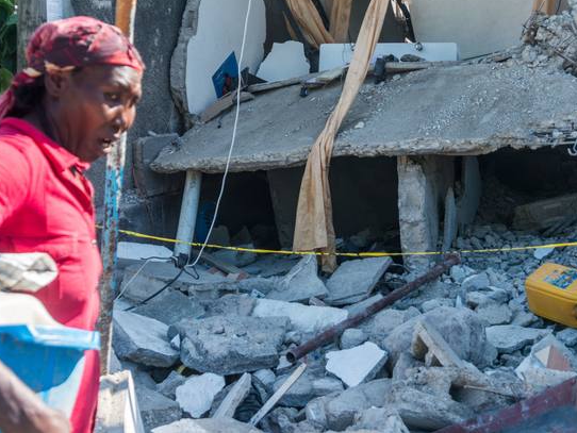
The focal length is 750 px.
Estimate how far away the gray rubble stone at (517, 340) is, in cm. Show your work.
Opposite edges: (485, 333), (548, 333)
Physical span ≈ 36.1 cm
Apparent span = 548 − 485 = 63 px
Distance from the camera = focal length × physical span / apparent span = 750 × 36.1 / 63 = 429.8 cm
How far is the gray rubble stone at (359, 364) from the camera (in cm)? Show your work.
Opposite edges: (326, 371), (387, 354)
Physical span ≈ 34.4 cm
Apparent span = √((387 − 326)² + (371 − 354)²) = 63 px
Distance from the camera = focal length × physical span / apparent span = 750 × 34.4 / 63 = 409.5 cm
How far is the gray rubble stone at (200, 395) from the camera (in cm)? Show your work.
Opposite edges: (216, 374), (190, 416)
Physical span ≈ 26.6 cm
Apparent span = √((216 − 190)² + (416 − 374)²) = 49 px
Distance from the camera = focal length × physical span / apparent span = 750 × 26.6 / 49 = 407.1 cm
